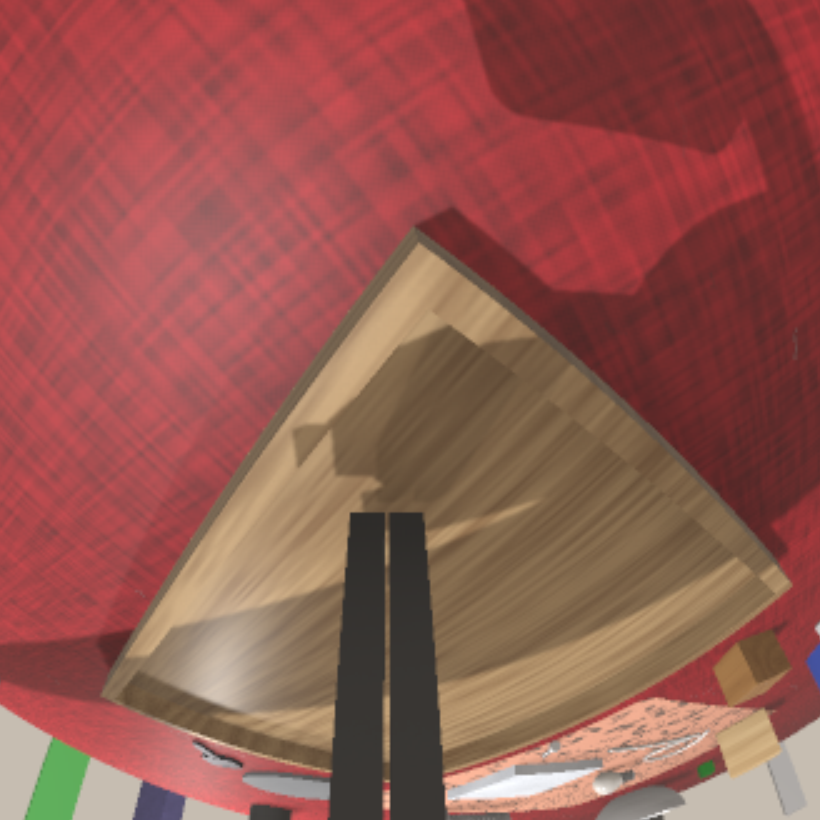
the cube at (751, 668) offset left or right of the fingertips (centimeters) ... right 17.2
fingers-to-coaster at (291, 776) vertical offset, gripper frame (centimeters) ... down 27.7
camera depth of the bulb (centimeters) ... 25.4
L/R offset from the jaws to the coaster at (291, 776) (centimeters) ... left 6.5
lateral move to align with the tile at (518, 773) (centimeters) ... right 8.8
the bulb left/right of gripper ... right
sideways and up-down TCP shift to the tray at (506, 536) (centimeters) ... right 2.8; down 0.8
